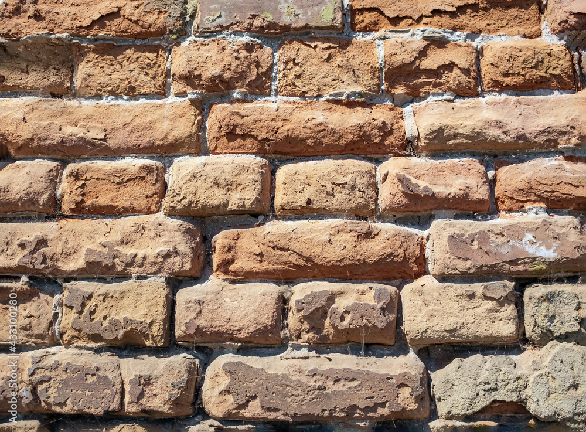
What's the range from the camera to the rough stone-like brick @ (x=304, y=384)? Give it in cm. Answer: 72.5 centimetres.
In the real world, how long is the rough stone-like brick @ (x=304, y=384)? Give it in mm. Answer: 250 millimetres.
